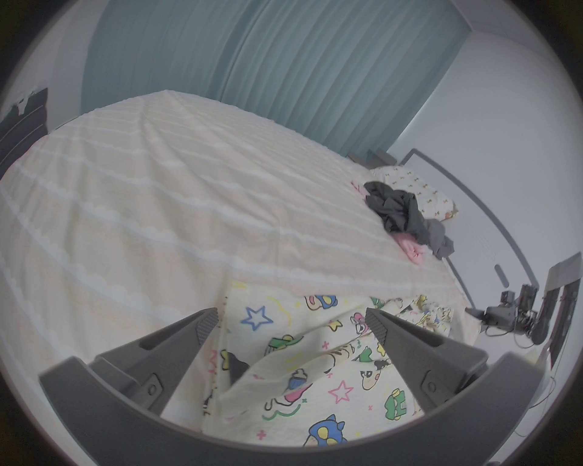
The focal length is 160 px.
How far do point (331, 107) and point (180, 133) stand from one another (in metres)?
1.304

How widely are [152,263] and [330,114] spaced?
155.7 centimetres

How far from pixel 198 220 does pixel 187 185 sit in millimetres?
78

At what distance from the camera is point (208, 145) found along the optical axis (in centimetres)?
33.2

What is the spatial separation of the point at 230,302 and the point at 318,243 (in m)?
0.179

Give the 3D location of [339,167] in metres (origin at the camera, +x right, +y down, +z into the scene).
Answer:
(0.263, -0.354, 0.786)

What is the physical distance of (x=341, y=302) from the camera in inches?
7.60

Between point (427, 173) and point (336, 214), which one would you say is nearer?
point (336, 214)

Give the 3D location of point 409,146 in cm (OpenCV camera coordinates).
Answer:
(116.6, -85.0, 119.5)

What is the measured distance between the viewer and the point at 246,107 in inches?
40.67

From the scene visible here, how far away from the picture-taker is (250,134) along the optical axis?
0.523m

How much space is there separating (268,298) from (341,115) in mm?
1576

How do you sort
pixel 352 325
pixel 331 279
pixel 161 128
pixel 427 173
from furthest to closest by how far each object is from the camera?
pixel 427 173
pixel 161 128
pixel 331 279
pixel 352 325

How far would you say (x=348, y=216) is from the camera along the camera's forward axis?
0.409 metres

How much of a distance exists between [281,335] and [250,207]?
194 mm

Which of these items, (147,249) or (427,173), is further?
(427,173)

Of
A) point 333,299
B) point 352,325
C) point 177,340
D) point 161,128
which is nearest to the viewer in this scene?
point 177,340

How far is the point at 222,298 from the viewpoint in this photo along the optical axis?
144mm

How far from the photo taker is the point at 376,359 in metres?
0.157

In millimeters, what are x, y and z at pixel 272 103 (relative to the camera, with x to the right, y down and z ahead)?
(-149, -1037, 1040)

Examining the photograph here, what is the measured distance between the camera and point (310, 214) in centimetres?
32.5

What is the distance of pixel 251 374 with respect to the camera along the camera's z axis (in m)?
0.094

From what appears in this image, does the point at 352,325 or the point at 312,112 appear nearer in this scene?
the point at 352,325
